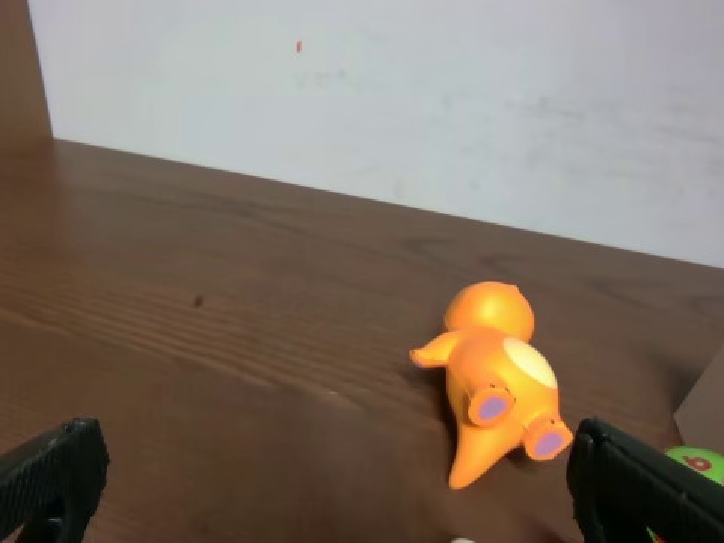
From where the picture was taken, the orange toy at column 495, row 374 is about 27.8 centimeters away.
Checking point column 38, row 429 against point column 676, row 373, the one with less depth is point column 38, row 429.
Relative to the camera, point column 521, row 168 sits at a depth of 58.7 centimeters.
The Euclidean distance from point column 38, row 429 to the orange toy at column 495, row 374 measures 27.0 centimeters.
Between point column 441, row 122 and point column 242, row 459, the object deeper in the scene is point column 441, row 122.
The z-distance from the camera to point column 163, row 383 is 32.4 centimeters.
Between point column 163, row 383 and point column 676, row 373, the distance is 40.4 centimeters.
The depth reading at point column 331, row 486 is 27.9 centimeters.
